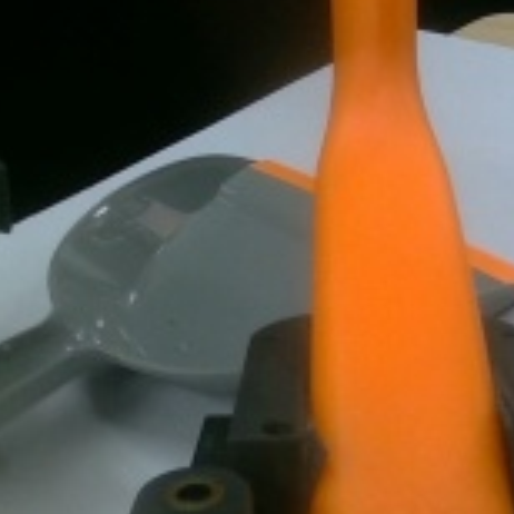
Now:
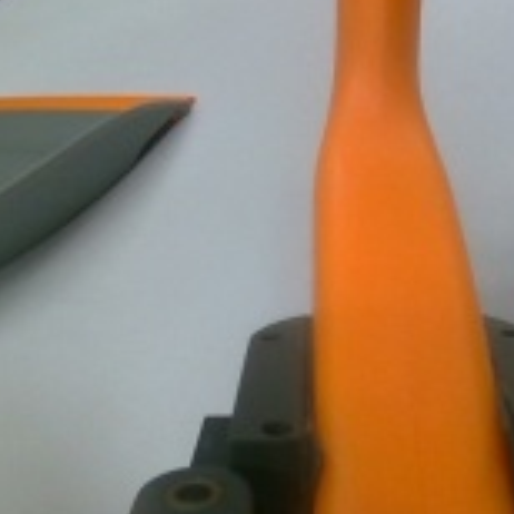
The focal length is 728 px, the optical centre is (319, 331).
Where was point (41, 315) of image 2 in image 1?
hidden
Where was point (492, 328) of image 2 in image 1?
on the gripper
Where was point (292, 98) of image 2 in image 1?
out of view
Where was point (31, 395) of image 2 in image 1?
out of view
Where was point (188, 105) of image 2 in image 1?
out of view
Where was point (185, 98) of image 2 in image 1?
out of view
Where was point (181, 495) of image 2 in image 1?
on the gripper
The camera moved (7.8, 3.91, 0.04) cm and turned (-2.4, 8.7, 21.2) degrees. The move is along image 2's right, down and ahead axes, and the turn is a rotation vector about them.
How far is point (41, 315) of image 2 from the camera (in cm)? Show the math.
Match in image 1: hidden, so can't triangulate
Estimated depth: about 23.3 cm
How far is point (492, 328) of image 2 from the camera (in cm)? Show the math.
Match in image 1: it moves with the camera, so can't triangulate
Estimated depth: about 10.1 cm
